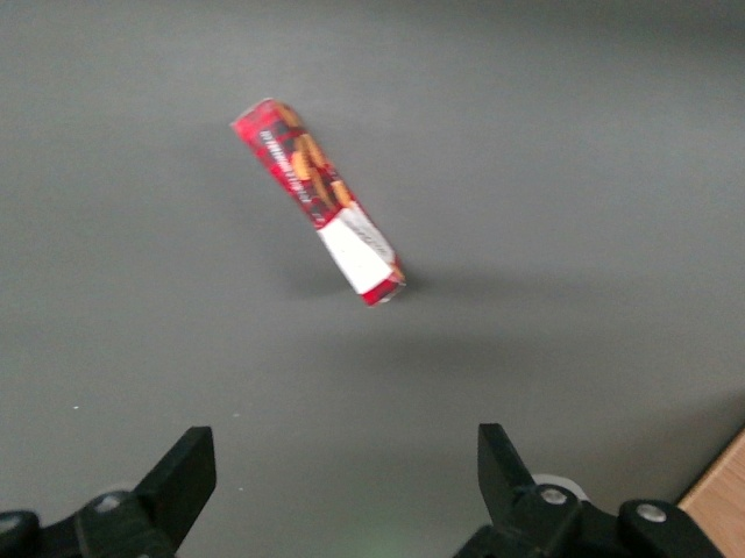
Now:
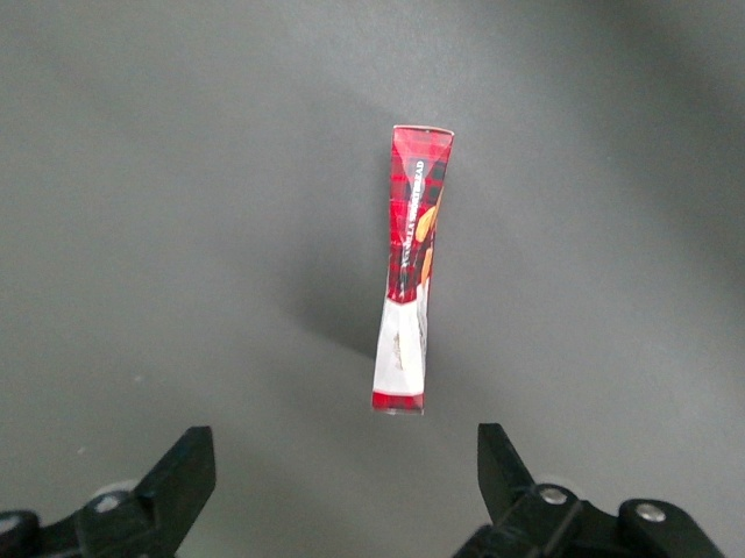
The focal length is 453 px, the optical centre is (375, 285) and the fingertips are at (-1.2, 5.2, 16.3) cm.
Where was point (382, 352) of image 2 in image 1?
[344, 266]
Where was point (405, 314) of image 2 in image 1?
[335, 230]
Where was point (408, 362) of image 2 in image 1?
[364, 259]
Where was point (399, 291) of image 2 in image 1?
[316, 218]
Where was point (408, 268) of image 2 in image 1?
[314, 201]
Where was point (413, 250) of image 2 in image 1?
[307, 187]
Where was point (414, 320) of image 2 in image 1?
[346, 230]
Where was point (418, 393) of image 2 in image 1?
[389, 274]
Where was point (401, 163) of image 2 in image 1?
[253, 142]
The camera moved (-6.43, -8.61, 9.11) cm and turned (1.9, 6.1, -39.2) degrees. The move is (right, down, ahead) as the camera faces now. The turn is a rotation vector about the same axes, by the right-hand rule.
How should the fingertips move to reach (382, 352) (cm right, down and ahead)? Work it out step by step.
Match in image 1: (344, 266)
Lens distortion: small
With the camera's turn undone = (344, 266) rotated by (-1.9, -6.1, 39.2) degrees = (313, 248)
Disparity in y = 248 − 352 = -104 px
Pixels from centre = 248 − 285 = -37 px
Depth = (focal length × move down − pixels from centre × move ahead) ÷ disparity = (453 × (-8.61) − (-37) × 9.11) ÷ (-104) = (-3900.33 − (-337.07)) ÷ (-104) = -3563.26 ÷ (-104) = 34.3 cm
Right of the camera = (x − centre x) × depth ÷ focal length = (382 − 375) × 34.3 ÷ 453 = 0.5 cm
Down from the camera = (y − centre y) × depth ÷ focal length = (352 − 285) × 34.3 ÷ 453 = 5.1 cm
From the fingertips = (right, down, depth) − fingertips = (0.5, 5.1, 34.3) − (-1.2, 5.2, 16.3) = (1.7, -0.1, 18.0) cm
Would the fingertips close on that exact spot? no
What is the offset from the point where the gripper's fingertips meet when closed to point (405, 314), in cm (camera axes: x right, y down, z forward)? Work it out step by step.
Match in image 1: (335, 230)
Lens distortion: small
With the camera's turn undone = (335, 230) rotated by (-1.9, -6.1, 39.2) degrees = (329, 215)
Disparity in y = 215 − 314 = -99 px
Pixels from centre = 215 − 285 = -70 px
Depth = (focal length × move down − pixels from centre × move ahead) ÷ disparity = (453 × (-8.61) − (-70) × 9.11) ÷ (-99) = (-3900.33 − (-637.7)) ÷ (-99) = -3262.63 ÷ (-99) = 33.0 cm
Right of the camera = (x − centre x) × depth ÷ focal length = (405 − 375) × 33.0 ÷ 453 = 2.2 cm
Down from the camera = (y − centre y) × depth ÷ focal length = (314 − 285) × 33.0 ÷ 453 = 2.1 cm
From the fingertips = (right, down, depth) − fingertips = (2.2, 2.1, 33.0) − (-1.2, 5.2, 16.3) = (3.4, -3.1, 16.7) cm
Would the fingertips close on that exact spot? no
